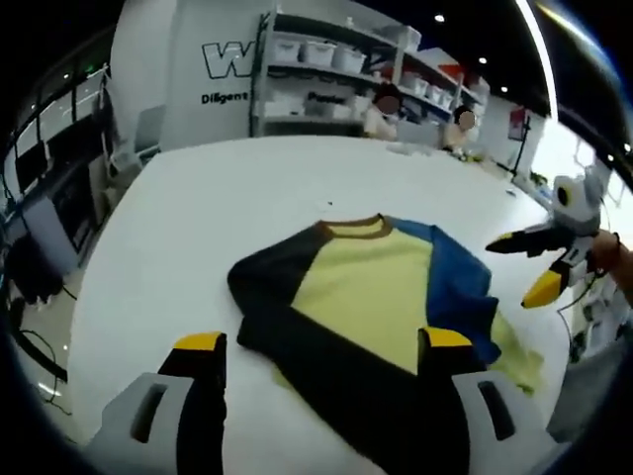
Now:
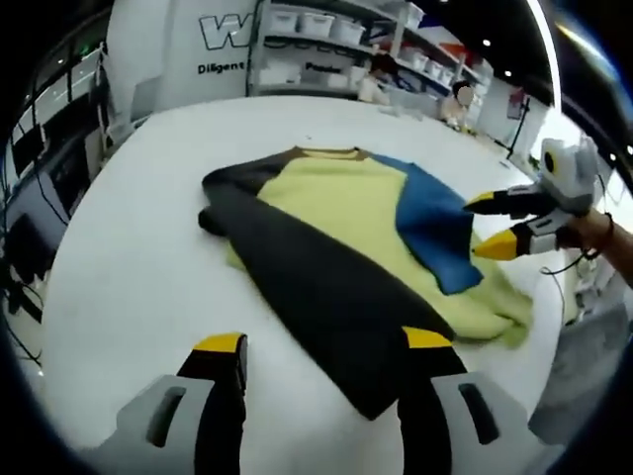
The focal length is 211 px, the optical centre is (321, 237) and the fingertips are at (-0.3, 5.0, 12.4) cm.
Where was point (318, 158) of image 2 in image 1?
[347, 239]
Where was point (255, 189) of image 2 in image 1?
[289, 293]
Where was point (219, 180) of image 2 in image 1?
[247, 277]
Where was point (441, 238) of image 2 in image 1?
[467, 325]
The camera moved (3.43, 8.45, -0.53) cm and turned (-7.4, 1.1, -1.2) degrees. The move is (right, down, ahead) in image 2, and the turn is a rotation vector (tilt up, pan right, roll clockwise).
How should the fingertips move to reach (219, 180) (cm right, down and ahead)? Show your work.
Match in image 1: (247, 277)
Lens distortion: too large to triangulate
Estimated depth ≈ 22.5 cm
Right of the camera ≈ -12.3 cm
Down from the camera ≈ -6.8 cm
Offset = (right, down, depth) - fingertips = (-12.3, -6.8, 22.5) - (-0.3, 5.0, 12.4) = (-12.0, -11.8, 10.1) cm
Between the fingers? no
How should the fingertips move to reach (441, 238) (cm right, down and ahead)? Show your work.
Match in image 1: (467, 325)
Lens distortion: too large to triangulate
Estimated depth ≈ 21.7 cm
Right of the camera ≈ 14.1 cm
Down from the camera ≈ 0.2 cm
Offset = (right, down, depth) - fingertips = (14.1, 0.2, 21.7) - (-0.3, 5.0, 12.4) = (14.4, -4.8, 9.3) cm
Between the fingers? no
